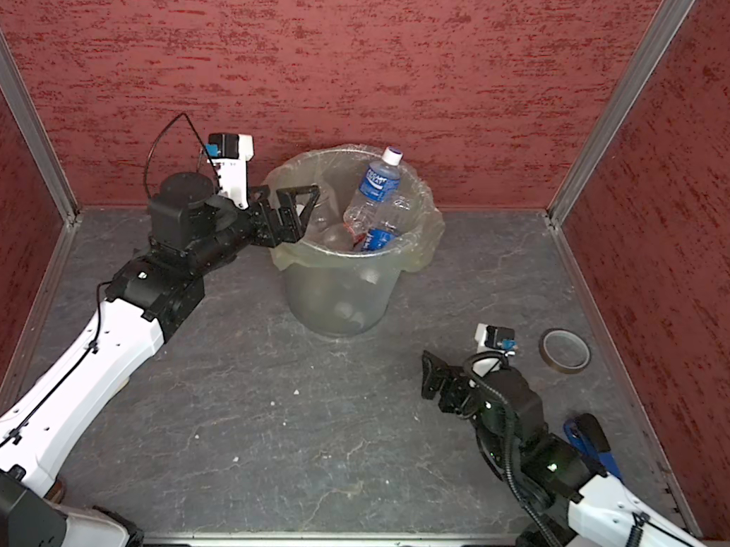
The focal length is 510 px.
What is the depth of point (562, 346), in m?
1.008
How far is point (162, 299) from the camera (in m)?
0.523
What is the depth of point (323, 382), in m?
0.959
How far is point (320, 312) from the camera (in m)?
0.958
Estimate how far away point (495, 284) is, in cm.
110.6
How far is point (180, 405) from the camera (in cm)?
93.4
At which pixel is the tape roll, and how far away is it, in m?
(565, 350), 1.003 m
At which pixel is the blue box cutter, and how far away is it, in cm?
(586, 431), 85.4 cm
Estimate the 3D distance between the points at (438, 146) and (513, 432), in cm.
68.8
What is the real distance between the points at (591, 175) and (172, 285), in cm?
102.5
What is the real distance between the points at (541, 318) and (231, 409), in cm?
65.0
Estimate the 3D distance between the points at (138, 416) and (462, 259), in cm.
75.6
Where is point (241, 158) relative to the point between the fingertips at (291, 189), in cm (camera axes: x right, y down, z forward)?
-6.0, -2.6, -8.8
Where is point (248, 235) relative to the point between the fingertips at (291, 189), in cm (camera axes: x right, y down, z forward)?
-5.2, 6.7, -7.9
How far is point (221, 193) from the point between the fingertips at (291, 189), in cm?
12.3
